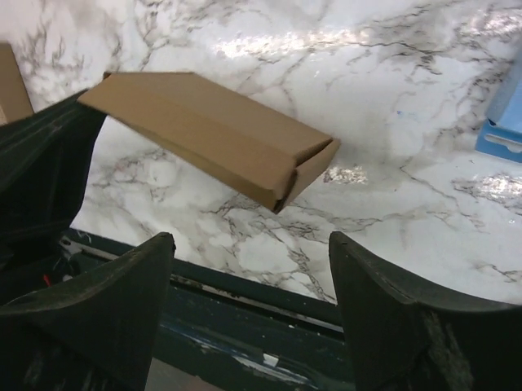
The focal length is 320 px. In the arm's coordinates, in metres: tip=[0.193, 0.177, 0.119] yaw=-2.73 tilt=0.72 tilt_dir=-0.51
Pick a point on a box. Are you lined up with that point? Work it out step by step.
Box: pixel (499, 138)
Spot straight below the gripper: (320, 183)
Error right in the image ≈ 0.102 m
Error up in the image ≈ 0.041 m
Image right, in the arm's axes = (cos(yaw), sin(yaw)) = (cos(-2.73), sin(-2.73)) = (-0.916, -0.400)
Image up, in the arm's axes = (-sin(yaw), cos(yaw)) = (0.400, -0.916)
Move = error right × image right + error up × image up = 0.102 × (-0.916, -0.400) + 0.041 × (0.400, -0.916) = (-0.077, -0.078) m
Target = tip + move = (0.193, 0.177) + (-0.077, -0.078) = (0.116, 0.099) m
Distance to move = √((-0.077)² + (-0.078)²) = 0.110 m
Lined up (within 0.02 m)? 0.110 ≥ 0.02, so no
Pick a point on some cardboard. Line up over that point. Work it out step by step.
Cardboard: pixel (262, 152)
Spot straight below the gripper: (320, 183)
Error right in the image ≈ -0.005 m
Error up in the image ≈ 0.037 m
Image right, in the arm's axes = (cos(yaw), sin(yaw)) = (cos(-2.73), sin(-2.73)) = (-0.916, -0.400)
Image up, in the arm's axes = (-sin(yaw), cos(yaw)) = (0.400, -0.916)
Move = error right × image right + error up × image up = -0.005 × (-0.916, -0.400) + 0.037 × (0.400, -0.916) = (0.019, -0.032) m
Target = tip + move = (0.193, 0.177) + (0.019, -0.032) = (0.212, 0.145) m
Distance to move = √(0.019² + (-0.032)²) = 0.037 m
Lined up before moving (within 0.02 m)? 0.037 ≥ 0.02, so no
